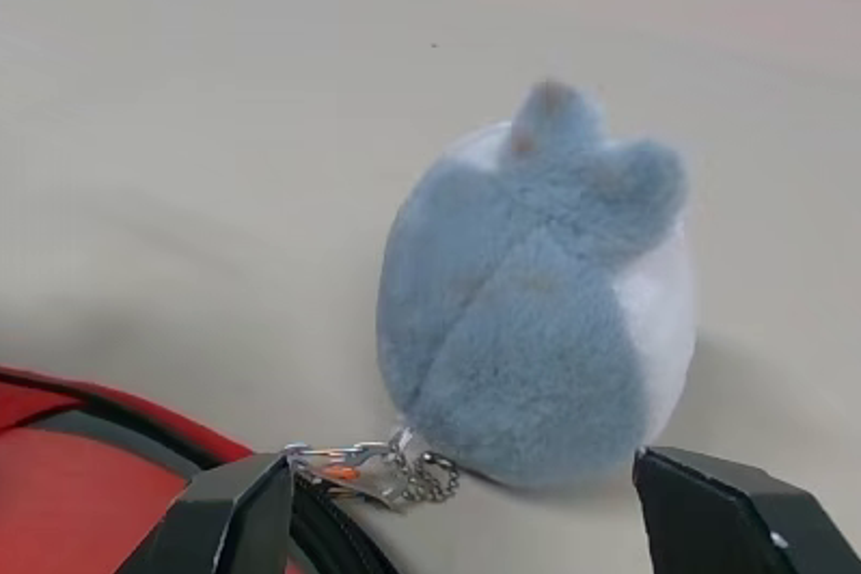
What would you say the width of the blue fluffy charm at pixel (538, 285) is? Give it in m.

Something like 0.064 metres.

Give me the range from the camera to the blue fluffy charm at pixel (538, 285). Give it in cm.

That's 16.7 centimetres.

